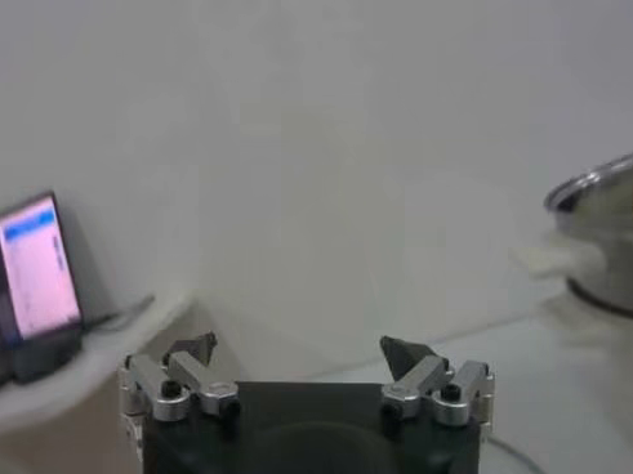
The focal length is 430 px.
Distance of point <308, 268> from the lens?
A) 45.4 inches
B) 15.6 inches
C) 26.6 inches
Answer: C
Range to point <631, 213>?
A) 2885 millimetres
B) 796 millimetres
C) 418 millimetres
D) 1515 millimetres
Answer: C
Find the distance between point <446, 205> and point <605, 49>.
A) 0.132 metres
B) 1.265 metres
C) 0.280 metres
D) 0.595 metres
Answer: C
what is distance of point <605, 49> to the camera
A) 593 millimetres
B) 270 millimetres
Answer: A
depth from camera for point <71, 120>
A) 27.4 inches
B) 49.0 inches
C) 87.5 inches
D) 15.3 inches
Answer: A
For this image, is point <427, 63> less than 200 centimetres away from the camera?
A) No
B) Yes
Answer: B
